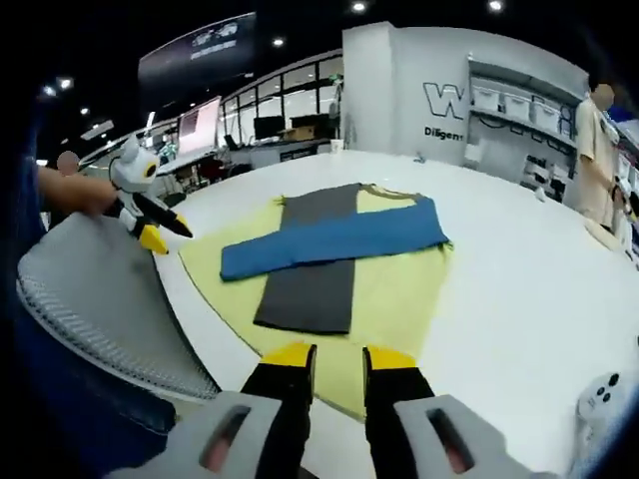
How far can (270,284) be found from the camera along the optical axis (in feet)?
0.726

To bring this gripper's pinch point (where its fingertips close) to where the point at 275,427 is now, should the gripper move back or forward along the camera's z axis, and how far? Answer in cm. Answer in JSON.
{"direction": "back", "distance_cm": 8.3}

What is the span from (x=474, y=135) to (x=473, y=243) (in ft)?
8.431

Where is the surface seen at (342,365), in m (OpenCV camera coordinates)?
(0.009, 0.087, 0.142)

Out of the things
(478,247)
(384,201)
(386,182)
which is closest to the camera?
(478,247)

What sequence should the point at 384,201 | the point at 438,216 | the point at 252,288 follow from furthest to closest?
the point at 384,201, the point at 438,216, the point at 252,288

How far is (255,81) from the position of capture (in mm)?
3738

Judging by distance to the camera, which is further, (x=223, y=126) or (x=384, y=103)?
(x=223, y=126)

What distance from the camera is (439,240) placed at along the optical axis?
0.265 metres

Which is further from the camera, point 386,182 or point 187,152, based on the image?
point 187,152

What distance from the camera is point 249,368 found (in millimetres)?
140

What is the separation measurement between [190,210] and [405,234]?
535 mm

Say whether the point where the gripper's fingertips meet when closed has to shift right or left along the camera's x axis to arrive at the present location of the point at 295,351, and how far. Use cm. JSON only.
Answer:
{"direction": "left", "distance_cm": 2.9}

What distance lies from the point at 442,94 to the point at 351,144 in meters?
1.457

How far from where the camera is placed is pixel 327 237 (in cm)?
29.2

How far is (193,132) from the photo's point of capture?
71.9 centimetres

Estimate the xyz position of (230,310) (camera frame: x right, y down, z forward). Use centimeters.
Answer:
(-10.3, 6.1, 19.1)

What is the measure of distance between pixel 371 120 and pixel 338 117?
435 mm

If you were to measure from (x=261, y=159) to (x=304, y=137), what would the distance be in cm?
61.6

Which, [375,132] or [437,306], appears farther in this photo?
[375,132]

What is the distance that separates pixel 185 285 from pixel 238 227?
0.159 meters

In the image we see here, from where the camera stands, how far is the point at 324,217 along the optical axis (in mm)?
354

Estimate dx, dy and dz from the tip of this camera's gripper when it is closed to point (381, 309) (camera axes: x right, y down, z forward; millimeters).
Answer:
(36, 0, 59)

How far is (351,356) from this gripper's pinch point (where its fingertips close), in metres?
0.034

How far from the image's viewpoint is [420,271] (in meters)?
0.229

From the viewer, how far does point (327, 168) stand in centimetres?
74.3

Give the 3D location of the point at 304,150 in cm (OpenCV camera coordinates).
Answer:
(-33.6, -124.4, 239.7)
